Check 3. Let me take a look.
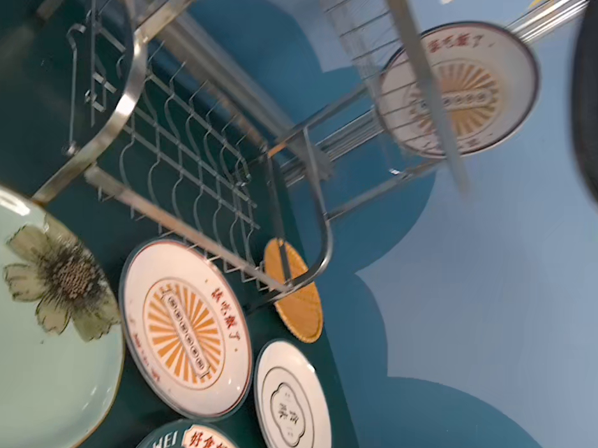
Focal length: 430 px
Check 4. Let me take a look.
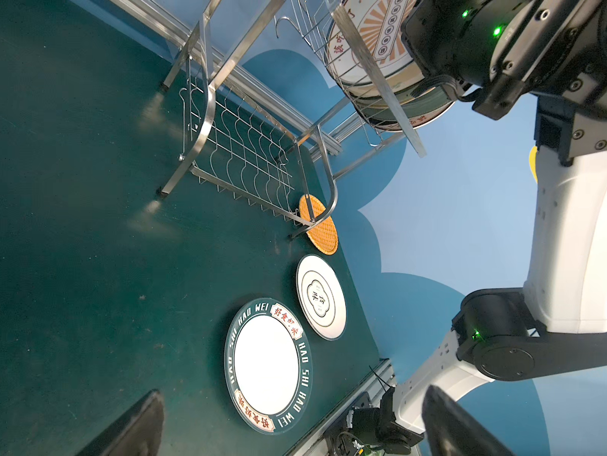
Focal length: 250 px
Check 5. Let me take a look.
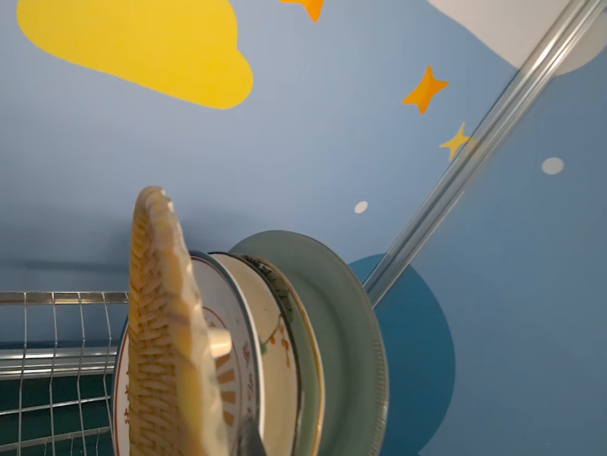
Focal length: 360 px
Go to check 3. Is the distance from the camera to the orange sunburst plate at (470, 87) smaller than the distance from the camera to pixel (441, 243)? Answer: yes
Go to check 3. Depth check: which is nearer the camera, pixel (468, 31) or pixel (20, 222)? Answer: Pixel (20, 222) is closest.
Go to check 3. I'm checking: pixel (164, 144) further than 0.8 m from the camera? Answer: no
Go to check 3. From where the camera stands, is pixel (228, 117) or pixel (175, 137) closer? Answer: Should be pixel (175, 137).
